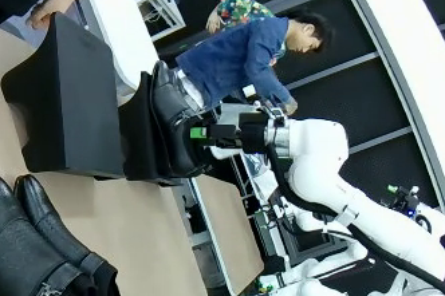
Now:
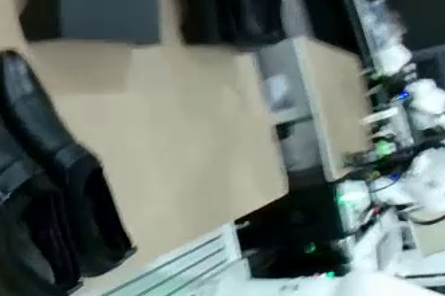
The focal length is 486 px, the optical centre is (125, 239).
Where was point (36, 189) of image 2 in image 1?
[80, 287]
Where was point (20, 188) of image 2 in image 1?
[69, 285]
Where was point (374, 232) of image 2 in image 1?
out of view
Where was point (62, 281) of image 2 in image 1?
out of view
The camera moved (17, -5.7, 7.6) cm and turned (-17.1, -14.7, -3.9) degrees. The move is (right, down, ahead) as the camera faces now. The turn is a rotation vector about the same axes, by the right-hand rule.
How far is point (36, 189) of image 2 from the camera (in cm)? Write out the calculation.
In image 1: (80, 287)
Lens distortion: small
Without the rotation = (80, 287) rotated by (17.1, 14.7, 3.9) degrees = (209, 141)
Parallax in x = 209 - 36 = 173 px
Pixels from centre = 209 - 125 = 84 px
Depth = (focal length * move right - pixels from centre * move ahead) / parallax = (486 * 17 - 84 * 7.6) / 173 = (8262 - 638.4) / 173 = 7623.6 / 173 = 44.1 cm
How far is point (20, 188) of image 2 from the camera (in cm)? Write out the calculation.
In image 1: (69, 285)
Lens distortion: small
Without the rotation = (69, 285) rotated by (17.1, 14.7, 3.9) degrees = (197, 138)
Parallax in x = 197 - 20 = 177 px
Pixels from centre = 197 - 125 = 72 px
Depth = (focal length * move right - pixels from centre * move ahead) / parallax = (486 * 17 - 72 * 7.6) / 177 = (8262 - 547.2) / 177 = 7714.8 / 177 = 43.6 cm
